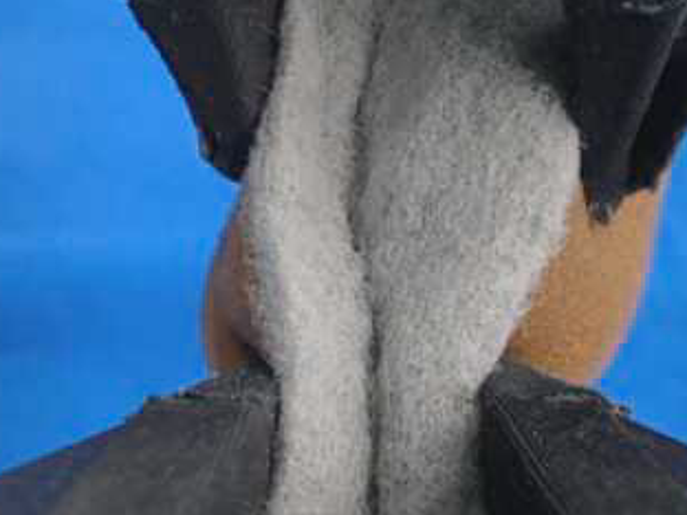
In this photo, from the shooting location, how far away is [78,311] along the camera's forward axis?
0.291 meters

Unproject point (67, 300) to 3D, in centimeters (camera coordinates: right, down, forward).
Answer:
(-5.7, 0.9, 29.2)

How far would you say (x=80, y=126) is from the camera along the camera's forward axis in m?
0.306

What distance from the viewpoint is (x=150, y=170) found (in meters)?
0.302

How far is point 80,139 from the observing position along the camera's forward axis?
305 mm

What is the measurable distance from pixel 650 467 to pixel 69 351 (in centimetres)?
19.6

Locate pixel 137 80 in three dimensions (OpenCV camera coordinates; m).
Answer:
(-0.045, -0.039, 0.309)

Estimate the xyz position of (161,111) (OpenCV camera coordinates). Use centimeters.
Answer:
(-3.9, -3.2, 30.6)

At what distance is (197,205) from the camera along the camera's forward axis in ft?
0.979

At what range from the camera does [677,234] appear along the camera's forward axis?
291mm

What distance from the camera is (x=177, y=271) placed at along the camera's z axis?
0.293 meters

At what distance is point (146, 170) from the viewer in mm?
302

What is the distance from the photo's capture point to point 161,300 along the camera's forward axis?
0.291m
